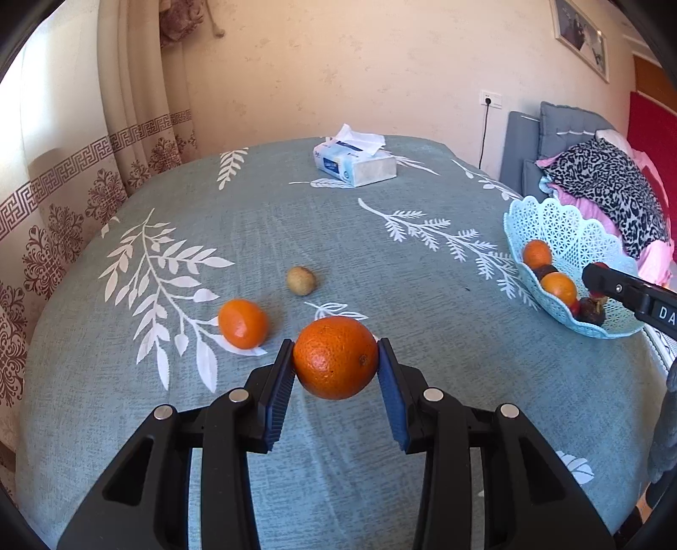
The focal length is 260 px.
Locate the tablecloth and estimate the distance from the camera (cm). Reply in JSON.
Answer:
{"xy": [423, 339], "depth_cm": 19.4}

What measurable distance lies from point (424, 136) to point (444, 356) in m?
1.29

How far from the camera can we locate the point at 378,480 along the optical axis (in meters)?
0.12

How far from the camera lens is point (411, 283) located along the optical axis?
0.24 meters

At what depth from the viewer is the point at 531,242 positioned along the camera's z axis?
227mm

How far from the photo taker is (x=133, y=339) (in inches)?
7.54

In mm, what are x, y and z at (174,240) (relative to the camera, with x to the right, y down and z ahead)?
(-218, -52, 303)

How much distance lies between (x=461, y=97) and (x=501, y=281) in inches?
52.12

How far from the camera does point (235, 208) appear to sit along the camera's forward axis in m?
0.35

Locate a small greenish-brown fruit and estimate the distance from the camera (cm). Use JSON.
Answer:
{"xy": [301, 280], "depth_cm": 22.0}

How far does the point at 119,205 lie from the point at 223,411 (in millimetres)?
646

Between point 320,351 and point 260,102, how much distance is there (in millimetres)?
1164

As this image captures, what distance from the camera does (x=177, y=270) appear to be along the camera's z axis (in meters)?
0.26

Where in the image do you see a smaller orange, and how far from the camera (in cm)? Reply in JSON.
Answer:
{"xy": [242, 324], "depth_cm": 17.8}

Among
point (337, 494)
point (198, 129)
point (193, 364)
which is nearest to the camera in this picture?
point (337, 494)

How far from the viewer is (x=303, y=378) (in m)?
0.10

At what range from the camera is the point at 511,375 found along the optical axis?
158 millimetres

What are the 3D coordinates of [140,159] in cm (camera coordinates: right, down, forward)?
(-51.7, -31.8, 49.0)

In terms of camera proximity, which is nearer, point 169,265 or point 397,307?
point 397,307

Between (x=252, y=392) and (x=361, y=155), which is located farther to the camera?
(x=361, y=155)
